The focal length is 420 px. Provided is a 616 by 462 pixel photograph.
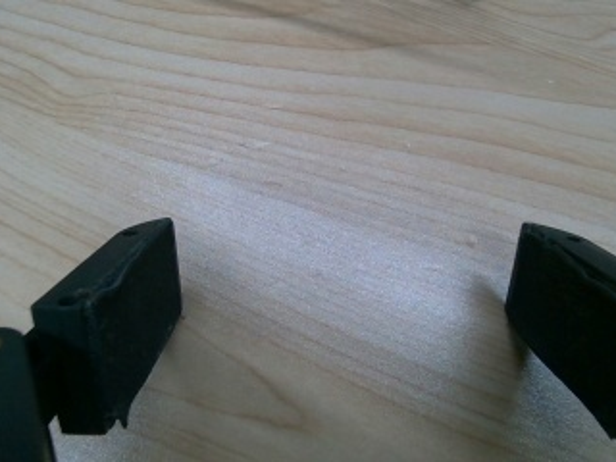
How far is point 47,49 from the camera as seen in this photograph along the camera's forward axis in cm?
14.3

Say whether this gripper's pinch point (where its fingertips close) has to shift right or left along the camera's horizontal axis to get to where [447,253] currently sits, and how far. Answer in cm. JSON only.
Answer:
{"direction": "right", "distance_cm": 2.7}

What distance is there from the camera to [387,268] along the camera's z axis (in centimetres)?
10.6

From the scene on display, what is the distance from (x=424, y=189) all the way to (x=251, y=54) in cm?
7.4

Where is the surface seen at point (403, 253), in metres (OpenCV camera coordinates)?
(0.025, 0.006, 0.108)

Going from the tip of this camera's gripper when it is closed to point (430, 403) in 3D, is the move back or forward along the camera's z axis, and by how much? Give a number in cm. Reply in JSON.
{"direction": "back", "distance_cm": 2.0}

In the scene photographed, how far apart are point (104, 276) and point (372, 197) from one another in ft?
0.24

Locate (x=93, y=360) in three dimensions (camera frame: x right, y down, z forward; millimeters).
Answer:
(-31, 19, 61)

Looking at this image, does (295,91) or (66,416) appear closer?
(66,416)

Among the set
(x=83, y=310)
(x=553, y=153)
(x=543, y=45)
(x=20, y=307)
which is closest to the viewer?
(x=83, y=310)

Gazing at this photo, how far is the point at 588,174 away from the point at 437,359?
7.2 cm

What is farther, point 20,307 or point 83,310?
point 20,307

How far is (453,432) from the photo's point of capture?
0.293 ft

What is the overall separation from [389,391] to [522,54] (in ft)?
0.40

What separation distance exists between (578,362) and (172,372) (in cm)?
8.1

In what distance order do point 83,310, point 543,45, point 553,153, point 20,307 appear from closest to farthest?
point 83,310 < point 20,307 < point 553,153 < point 543,45

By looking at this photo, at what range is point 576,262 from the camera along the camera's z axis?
7.1cm

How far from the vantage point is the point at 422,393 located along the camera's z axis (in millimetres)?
93

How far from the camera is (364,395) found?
3.65 inches

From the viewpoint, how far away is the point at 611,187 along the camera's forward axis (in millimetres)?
117

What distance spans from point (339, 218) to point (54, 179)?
8.1cm

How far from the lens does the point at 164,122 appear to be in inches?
5.03

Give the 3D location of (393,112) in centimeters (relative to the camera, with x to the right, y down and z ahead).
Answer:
(2.7, -3.7, 12.9)

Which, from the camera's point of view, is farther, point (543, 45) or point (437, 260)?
point (543, 45)

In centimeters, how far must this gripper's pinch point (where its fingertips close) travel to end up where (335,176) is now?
2.3

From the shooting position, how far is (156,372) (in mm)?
95

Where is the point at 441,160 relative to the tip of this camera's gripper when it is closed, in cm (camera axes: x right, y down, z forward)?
(3.0, -2.7, 0.9)
